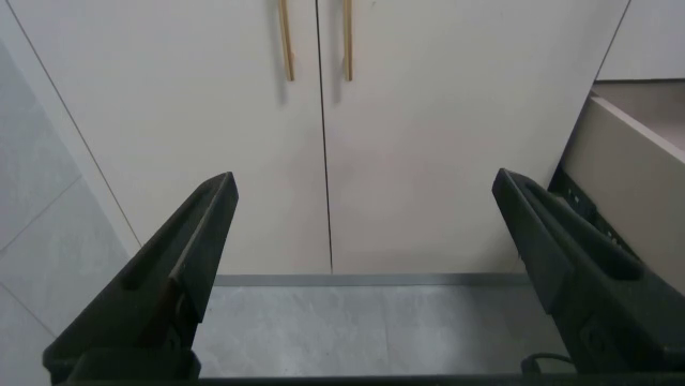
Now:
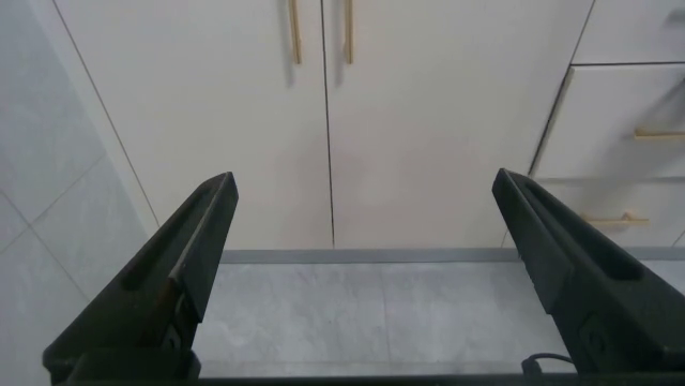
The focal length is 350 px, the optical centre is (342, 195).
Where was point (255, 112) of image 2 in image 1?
[244, 131]
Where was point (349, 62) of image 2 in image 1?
[348, 79]
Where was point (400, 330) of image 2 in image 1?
[404, 362]
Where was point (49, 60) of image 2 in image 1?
[9, 76]
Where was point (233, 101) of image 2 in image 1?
[220, 120]
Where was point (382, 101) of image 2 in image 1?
[385, 120]
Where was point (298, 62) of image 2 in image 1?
[291, 79]
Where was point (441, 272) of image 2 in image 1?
[447, 296]
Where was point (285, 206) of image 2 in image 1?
[279, 230]
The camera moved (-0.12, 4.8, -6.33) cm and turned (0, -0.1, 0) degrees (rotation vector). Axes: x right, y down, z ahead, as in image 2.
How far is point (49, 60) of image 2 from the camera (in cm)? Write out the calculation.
Same point in image 1: (9, 76)
Lens distortion: small
Without the rotation = (9, 76) rotated by (0, 0.1, 0) degrees = (10, 76)
Shift in x = 10 - 49 = -39 px
Pixels from centre = 10 - 342 = -332 px
Depth = (focal length * move right - pixels from centre * move ahead) / shift = (350 * (-0.12) - (-332) * (-6.33)) / (-39) = (-42 - 2101.56) / (-39) = -2143.56 / (-39) = 55.0 cm
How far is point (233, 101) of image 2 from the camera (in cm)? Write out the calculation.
Same point in image 1: (220, 120)
Lens distortion: small
Without the rotation = (220, 120) rotated by (0, 0.1, 0) degrees = (221, 120)
Shift in y = 120 - 101 = 19 px
Pixels from centre = 120 - 195 = -75 px
Depth = (focal length * move down - pixels from centre * move ahead) / shift = (350 * 4.8 - (-75) * (-6.33)) / 19 = (1680 - 474.75) / 19 = 1205.25 / 19 = 63.4 cm
